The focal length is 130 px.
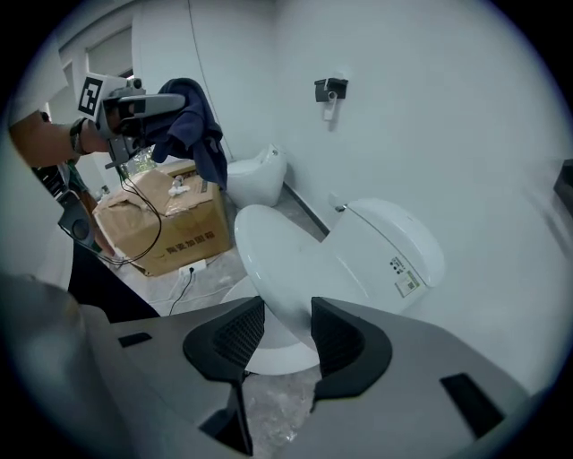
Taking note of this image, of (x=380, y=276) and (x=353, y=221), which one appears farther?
(x=353, y=221)

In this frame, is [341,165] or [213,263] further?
[213,263]

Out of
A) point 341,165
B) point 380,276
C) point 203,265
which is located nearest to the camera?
point 380,276

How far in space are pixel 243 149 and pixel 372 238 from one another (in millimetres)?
1685

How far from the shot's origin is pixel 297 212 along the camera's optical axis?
1377 mm

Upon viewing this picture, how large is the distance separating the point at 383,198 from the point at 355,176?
0.211m

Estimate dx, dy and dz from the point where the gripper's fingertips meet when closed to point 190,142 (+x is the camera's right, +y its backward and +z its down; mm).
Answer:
(-134, -40, -181)

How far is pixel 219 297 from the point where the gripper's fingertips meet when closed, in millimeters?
842

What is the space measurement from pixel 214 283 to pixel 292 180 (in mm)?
1275

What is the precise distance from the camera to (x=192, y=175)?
0.989 meters

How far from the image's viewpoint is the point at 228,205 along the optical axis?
142.1 cm

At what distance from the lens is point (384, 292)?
34.6cm

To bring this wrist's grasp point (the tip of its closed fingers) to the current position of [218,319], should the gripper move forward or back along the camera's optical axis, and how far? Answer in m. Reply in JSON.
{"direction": "back", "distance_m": 0.048}

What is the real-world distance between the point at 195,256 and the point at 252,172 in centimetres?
82.2

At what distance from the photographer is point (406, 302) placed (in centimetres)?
27.0

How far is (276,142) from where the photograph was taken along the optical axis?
1.502 meters

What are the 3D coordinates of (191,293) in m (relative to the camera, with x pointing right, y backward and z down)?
(-0.642, -0.726, 0.402)

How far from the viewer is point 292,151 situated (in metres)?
1.260

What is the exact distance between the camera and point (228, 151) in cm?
139.3

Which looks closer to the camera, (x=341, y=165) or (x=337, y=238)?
(x=337, y=238)

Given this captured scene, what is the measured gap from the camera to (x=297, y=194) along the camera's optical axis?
1.448 m

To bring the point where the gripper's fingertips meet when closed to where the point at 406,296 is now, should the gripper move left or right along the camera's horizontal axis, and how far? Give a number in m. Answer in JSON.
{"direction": "right", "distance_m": 0.324}

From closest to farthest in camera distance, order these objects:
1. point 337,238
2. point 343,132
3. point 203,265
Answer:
point 337,238 → point 343,132 → point 203,265

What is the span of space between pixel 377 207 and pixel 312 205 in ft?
2.913

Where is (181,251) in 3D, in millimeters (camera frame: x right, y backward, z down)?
(-736, -774, 131)

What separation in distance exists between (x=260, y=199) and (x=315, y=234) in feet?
2.112

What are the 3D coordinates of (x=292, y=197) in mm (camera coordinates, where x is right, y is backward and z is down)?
(39, -1567, -411)
